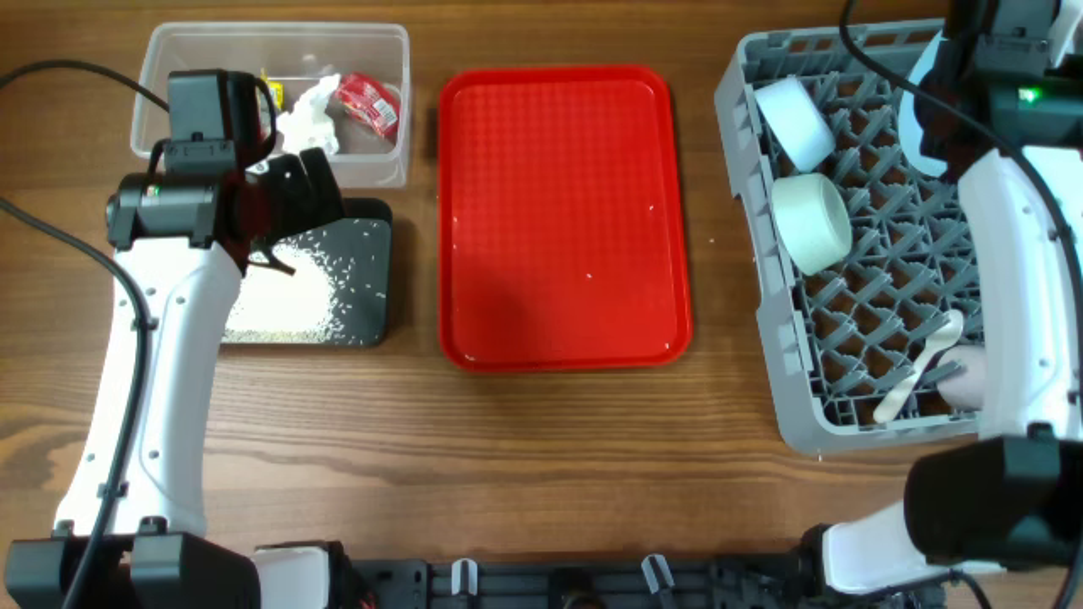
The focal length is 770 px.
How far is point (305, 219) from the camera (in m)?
0.673
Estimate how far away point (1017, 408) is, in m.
0.419
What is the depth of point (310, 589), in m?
0.643
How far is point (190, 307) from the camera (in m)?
0.455
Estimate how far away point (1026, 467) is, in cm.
39.7
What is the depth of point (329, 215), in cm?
69.5
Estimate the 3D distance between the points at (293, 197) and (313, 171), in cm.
3.8
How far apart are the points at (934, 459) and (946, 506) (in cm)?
3.1
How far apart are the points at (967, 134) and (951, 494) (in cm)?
22.3
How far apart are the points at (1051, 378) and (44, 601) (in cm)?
53.7
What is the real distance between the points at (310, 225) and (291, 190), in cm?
3.4
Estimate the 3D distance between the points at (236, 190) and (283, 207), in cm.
15.6
